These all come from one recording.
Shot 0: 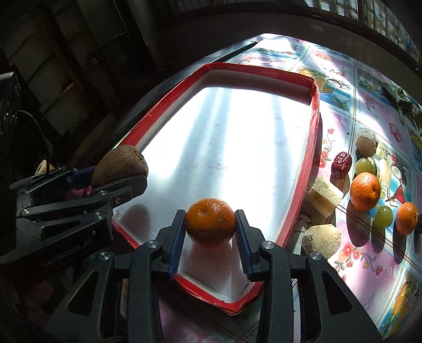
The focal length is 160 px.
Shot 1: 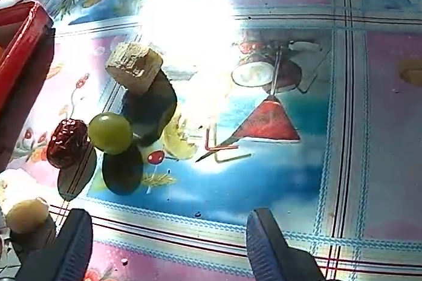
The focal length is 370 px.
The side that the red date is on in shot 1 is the left.
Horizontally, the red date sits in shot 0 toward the right.
